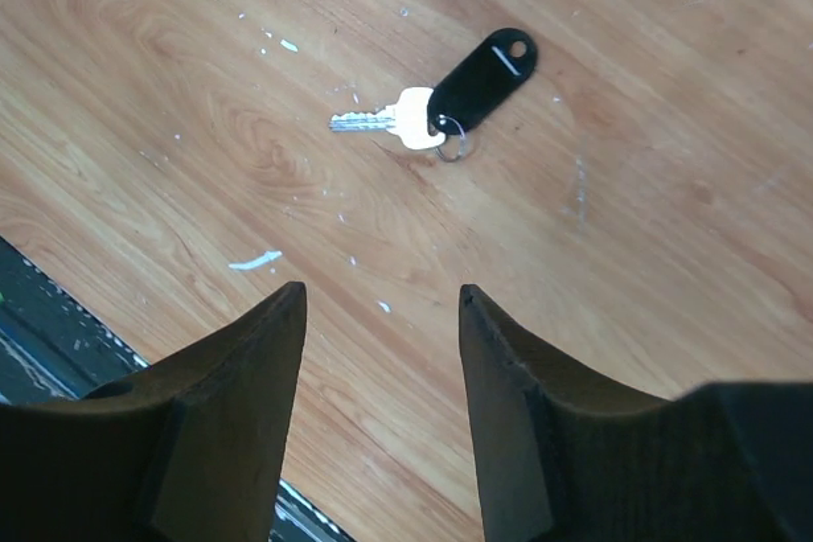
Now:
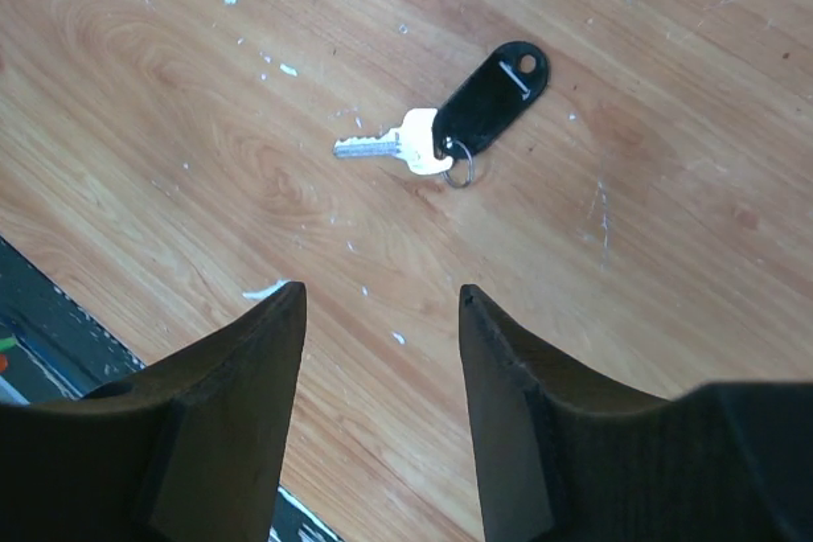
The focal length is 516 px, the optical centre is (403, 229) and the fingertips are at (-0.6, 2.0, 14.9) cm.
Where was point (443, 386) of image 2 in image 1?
[425, 352]
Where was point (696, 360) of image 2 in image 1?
[657, 322]
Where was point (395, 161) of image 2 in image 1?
[390, 137]
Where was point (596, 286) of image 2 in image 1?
[571, 255]
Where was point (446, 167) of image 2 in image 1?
[438, 143]
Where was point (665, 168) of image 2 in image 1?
[636, 148]
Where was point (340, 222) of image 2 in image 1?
[332, 194]
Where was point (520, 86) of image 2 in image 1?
[510, 70]
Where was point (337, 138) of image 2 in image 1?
[334, 112]
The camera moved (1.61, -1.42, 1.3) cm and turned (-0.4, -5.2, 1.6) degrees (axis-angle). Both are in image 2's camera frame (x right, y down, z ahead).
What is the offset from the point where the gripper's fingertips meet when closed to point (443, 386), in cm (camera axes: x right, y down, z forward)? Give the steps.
Same point in image 1: (425, 352)
Lens distortion: small
With the camera's turn undone = (425, 352) rotated by (0.4, 5.2, -1.6) degrees = (476, 348)
Parallax in y = 348 - 386 = -38 px
Pixels from centre = 348 - 229 = 119 px
Depth = (focal length * move down - pixels from centre * move ahead) / parallax = (516 * (-1.42) - 119 * 1.3) / (-38) = (-732.72 - 154.7) / (-38) = -887.42 / (-38) = 23.4 cm
Right of the camera = (x - centre x) * depth / focal length = (443 - 403) * 23.4 / 516 = 1.8 cm
Down from the camera = (y - centre y) * depth / focal length = (386 - 229) * 23.4 / 516 = 7.1 cm
Offset = (right, down, depth) - fingertips = (1.8, 7.1, 23.4) - (-0.6, 2.0, 14.9) = (2.4, 5.1, 8.5) cm
Between the fingers? no
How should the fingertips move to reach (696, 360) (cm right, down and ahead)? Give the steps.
Same point in image 1: (657, 322)
Lens distortion: small
With the camera's turn undone = (657, 322) rotated by (0.4, 5.2, -1.6) degrees = (720, 315)
Parallax in y = 315 - 360 = -45 px
Pixels from centre = 315 - 229 = 86 px
Depth = (focal length * move down - pixels from centre * move ahead) / parallax = (516 * (-1.42) - 86 * 1.3) / (-45) = (-732.72 - 111.8) / (-45) = -844.52 / (-45) = 18.8 cm
Right of the camera = (x - centre x) * depth / focal length = (696 - 403) * 18.8 / 516 = 10.7 cm
Down from the camera = (y - centre y) * depth / focal length = (360 - 229) * 18.8 / 516 = 4.8 cm
Offset = (right, down, depth) - fingertips = (10.7, 4.8, 18.8) - (-0.6, 2.0, 14.9) = (11.3, 2.8, 3.9) cm
Between the fingers? no
